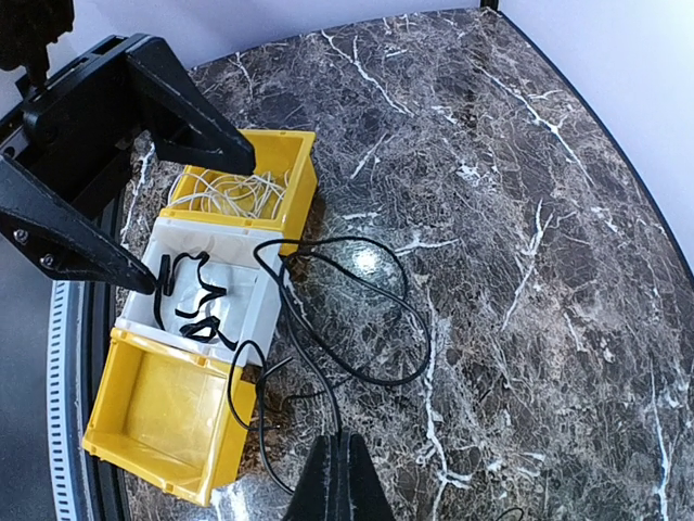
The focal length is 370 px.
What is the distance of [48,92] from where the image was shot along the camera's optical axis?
0.377ft

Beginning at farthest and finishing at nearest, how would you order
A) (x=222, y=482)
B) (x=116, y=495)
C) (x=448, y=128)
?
1. (x=448, y=128)
2. (x=116, y=495)
3. (x=222, y=482)

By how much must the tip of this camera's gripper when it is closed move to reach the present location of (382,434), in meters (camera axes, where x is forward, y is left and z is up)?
(0.218, -0.041, -0.105)

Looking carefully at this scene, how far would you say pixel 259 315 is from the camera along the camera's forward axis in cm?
29.9

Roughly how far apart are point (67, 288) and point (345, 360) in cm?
39.3

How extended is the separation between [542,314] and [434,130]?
26.5 centimetres

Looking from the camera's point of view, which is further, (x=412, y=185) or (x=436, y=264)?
(x=412, y=185)

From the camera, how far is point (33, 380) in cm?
37.1

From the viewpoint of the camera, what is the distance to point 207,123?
0.433ft

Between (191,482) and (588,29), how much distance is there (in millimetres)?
750

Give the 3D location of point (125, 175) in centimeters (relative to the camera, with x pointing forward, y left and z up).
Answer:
(16.8, 11.0, 4.5)

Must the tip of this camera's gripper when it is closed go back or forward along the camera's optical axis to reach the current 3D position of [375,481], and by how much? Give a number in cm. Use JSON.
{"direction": "back", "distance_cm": 2.4}

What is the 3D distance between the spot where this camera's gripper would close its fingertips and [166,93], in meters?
0.143

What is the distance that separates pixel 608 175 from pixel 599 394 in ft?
0.932

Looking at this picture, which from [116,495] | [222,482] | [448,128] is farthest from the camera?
[448,128]

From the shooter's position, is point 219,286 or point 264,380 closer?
point 264,380

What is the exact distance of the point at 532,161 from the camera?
0.414 metres

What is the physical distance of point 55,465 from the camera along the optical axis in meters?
0.320

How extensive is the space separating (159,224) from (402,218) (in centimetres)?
25.7

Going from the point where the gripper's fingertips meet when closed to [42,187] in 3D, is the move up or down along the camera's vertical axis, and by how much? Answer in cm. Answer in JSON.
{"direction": "up", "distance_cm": 7.8}

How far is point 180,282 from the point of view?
39.8 centimetres

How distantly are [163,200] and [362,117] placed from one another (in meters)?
0.292

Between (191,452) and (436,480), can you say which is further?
(191,452)

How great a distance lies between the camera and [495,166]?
41.8 cm

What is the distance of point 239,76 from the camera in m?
0.560

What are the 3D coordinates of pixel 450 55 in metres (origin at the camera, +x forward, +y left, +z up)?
(0.519, -0.184, 0.331)

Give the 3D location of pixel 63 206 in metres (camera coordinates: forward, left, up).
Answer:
(0.101, 0.092, 0.018)
